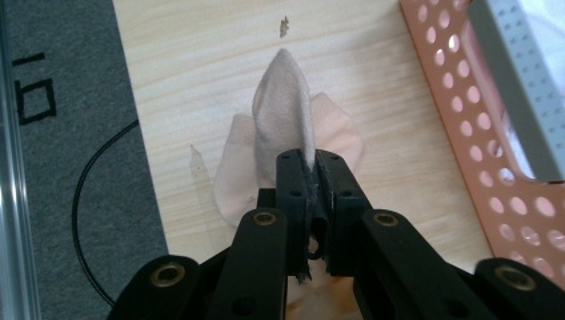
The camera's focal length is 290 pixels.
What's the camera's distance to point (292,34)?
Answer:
I'd estimate 20.0 cm.
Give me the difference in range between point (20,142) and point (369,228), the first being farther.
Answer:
77.7 cm.
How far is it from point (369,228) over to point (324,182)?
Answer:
Approximately 2.6 cm.
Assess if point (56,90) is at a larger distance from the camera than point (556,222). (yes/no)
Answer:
yes
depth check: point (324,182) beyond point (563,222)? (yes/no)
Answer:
no
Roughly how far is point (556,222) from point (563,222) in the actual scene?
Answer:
About 0.4 cm.
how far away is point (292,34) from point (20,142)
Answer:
That's roughly 101.4 cm.
